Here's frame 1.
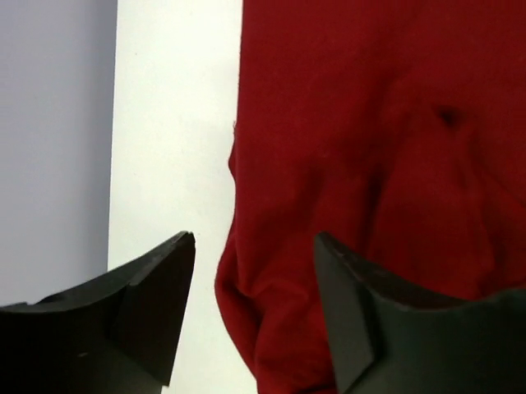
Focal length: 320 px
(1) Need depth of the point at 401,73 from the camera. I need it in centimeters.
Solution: 15 centimetres
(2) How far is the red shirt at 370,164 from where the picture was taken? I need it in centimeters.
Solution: 17 centimetres
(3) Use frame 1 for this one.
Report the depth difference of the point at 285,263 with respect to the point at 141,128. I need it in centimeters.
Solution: -11 centimetres
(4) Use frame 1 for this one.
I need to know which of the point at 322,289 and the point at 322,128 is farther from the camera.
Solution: the point at 322,128
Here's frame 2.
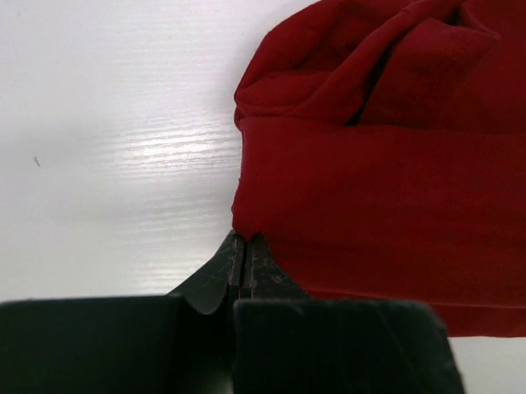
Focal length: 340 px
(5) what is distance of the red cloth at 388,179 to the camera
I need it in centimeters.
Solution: 16 centimetres
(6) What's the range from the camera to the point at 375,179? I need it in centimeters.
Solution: 16 centimetres
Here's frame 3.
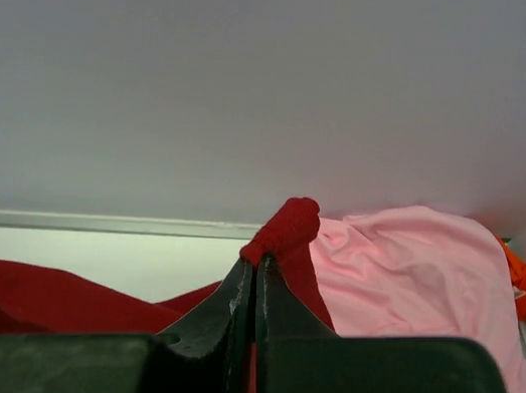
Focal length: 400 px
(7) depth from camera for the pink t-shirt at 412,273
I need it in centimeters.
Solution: 66 centimetres
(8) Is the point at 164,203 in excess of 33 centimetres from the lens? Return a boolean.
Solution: true
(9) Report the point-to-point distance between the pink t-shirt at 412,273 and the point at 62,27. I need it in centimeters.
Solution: 61 centimetres
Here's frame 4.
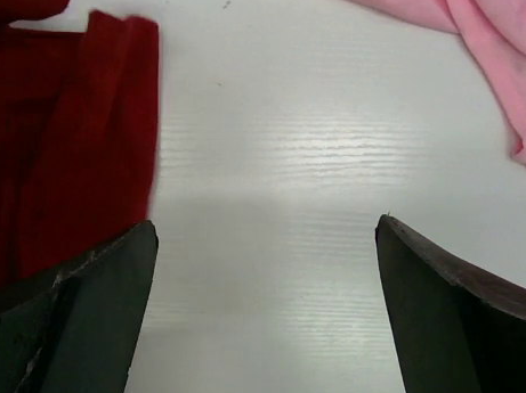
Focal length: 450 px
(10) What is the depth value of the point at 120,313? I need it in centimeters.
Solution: 12 centimetres
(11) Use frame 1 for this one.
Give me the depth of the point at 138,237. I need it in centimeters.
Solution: 35 centimetres
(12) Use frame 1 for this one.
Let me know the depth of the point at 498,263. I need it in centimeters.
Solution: 15 centimetres
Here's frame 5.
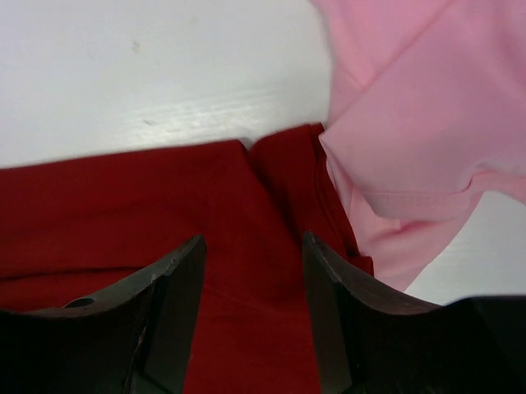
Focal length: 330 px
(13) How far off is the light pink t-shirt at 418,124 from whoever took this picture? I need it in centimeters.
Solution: 18 centimetres
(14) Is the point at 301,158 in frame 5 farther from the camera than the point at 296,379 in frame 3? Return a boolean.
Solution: true
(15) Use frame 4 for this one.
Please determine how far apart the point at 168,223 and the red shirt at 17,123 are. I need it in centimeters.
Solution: 11 centimetres
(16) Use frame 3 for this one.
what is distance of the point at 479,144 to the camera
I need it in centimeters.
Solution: 56 centimetres
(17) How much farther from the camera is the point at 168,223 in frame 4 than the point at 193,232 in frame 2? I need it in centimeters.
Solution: 6 centimetres
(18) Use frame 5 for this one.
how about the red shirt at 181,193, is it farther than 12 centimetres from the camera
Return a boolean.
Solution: true
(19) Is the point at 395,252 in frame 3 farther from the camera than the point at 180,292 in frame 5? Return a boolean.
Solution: true
